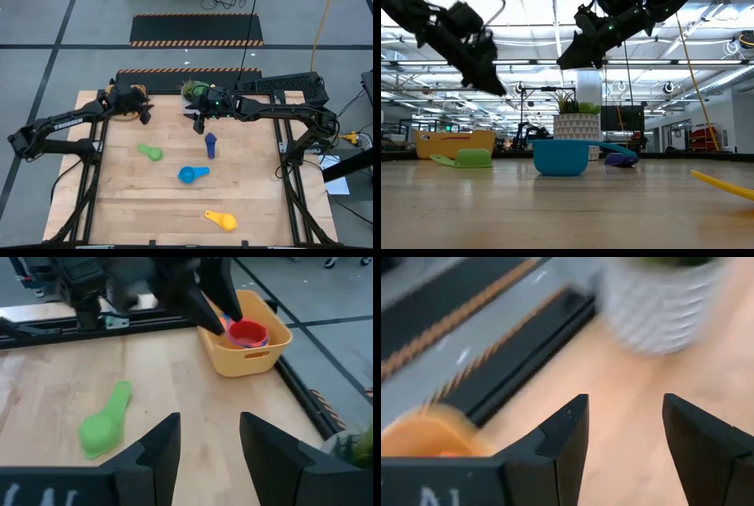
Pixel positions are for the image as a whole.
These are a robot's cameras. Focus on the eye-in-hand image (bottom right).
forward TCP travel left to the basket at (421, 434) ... 0.074 meters
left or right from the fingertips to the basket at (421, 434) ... Left
